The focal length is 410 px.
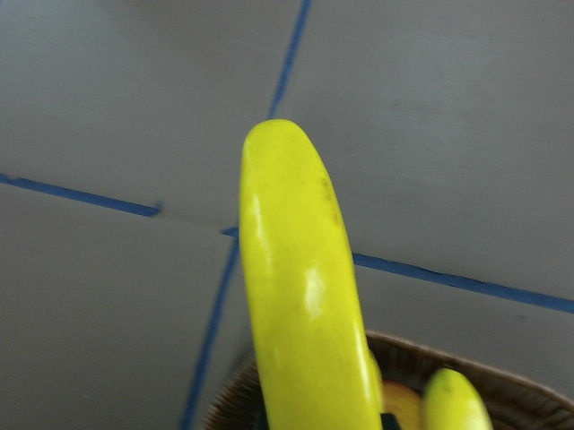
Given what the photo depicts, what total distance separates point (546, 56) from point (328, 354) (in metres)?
0.404

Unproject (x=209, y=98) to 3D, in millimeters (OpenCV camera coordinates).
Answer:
(-83, -121, 437)

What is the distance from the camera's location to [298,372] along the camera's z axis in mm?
121

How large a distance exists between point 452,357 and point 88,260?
0.336m

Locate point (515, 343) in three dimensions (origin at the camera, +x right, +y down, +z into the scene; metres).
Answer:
(0.178, 0.102, 0.325)

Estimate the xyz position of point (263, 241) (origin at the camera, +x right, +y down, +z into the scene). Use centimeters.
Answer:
(-0.8, 0.9, 13.8)

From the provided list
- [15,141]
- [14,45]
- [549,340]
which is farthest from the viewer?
[14,45]

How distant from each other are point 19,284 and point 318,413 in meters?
0.403

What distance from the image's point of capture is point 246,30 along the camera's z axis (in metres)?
0.456

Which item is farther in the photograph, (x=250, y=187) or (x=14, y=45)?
(x=14, y=45)

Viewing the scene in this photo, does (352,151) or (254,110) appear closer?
(352,151)

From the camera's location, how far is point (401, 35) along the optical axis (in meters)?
0.423

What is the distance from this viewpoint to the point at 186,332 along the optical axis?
37.0cm

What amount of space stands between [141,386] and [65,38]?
410 mm

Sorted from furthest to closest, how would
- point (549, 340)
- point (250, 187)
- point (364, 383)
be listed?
point (549, 340) > point (250, 187) > point (364, 383)

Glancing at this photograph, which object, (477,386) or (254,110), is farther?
(254,110)

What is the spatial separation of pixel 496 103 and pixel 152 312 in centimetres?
37.2

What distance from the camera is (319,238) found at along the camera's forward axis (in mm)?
136

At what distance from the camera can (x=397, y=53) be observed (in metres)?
0.417

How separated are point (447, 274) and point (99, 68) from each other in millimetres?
430

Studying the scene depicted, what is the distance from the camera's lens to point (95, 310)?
1.280 feet

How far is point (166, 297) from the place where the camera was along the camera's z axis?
15.06 inches

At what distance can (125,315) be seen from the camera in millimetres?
384
